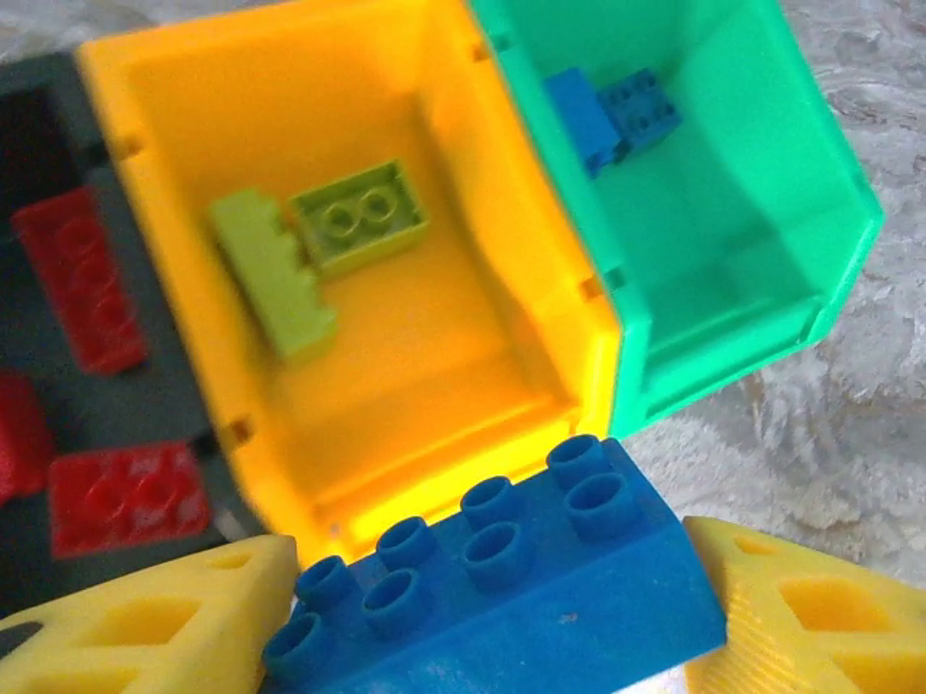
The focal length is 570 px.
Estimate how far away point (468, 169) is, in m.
0.220
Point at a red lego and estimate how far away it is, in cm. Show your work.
Pixel: (62, 234)
Endpoints: (49, 200), (114, 373)
Size in the image = sqrt((114 - 49)^2 + (373 - 200)^2) = 185 px
Actual size ≈ 6.7 cm
Distance from the camera = focal length * actual size / size in the image = 570 * 6.7 / 185 = 20.6 cm
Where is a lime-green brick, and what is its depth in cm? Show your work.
Pixel: (278, 282)
Endpoints: (232, 194), (315, 352)
Size in the image = sqrt((315 - 232)^2 + (352 - 194)^2) = 178 px
Actual size ≈ 6.5 cm
Distance from the camera = focal length * actual size / size in the image = 570 * 6.5 / 178 = 20.8 cm
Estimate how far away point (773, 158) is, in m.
0.236
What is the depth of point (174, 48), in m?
0.169
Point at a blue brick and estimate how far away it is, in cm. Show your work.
Pixel: (596, 140)
Endpoints: (561, 73), (608, 162)
Size in the image = sqrt((608 - 561)^2 + (162 - 73)^2) = 101 px
Actual size ≈ 4.4 cm
Distance from the camera = focal length * actual size / size in the image = 570 * 4.4 / 101 = 24.8 cm
